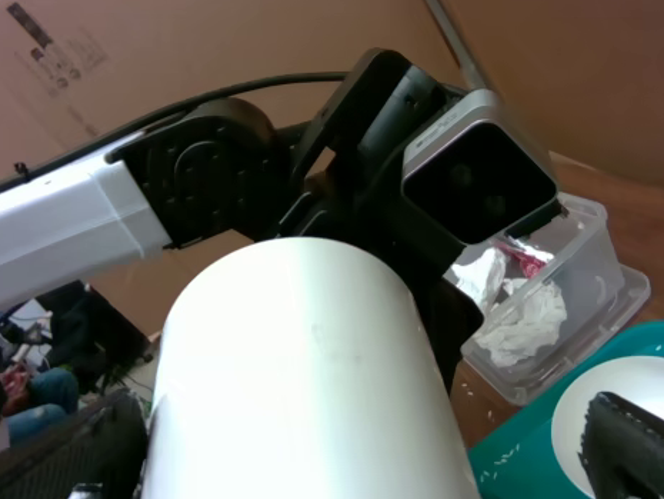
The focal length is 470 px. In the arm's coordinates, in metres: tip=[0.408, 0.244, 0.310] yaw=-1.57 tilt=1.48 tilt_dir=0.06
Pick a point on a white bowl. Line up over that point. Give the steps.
White bowl: at (651, 381)
Spot straight below the gripper: below the image
Offset right in the image: about 0.086 m
Offset up in the image: about 0.188 m
Image right, in the arm's axes = (cos(yaw), sin(yaw)) = (cos(-1.57), sin(-1.57)) = (0.001, -1.000)
Image up, in the arm's axes = (-sin(yaw), cos(yaw)) = (1.000, 0.001)
Move = offset right * image right + offset up * image up = 0.086 * (0.001, -1.000) + 0.188 * (1.000, 0.001) = (0.188, -0.086) m
New position = tip + move = (0.408, 0.244) + (0.188, -0.086) = (0.596, 0.158) m
Length of the move = sqrt(0.188^2 + (-0.086)^2) = 0.207 m
Lined up before the move (within 0.02 m)? 0.207 >= 0.02, so no
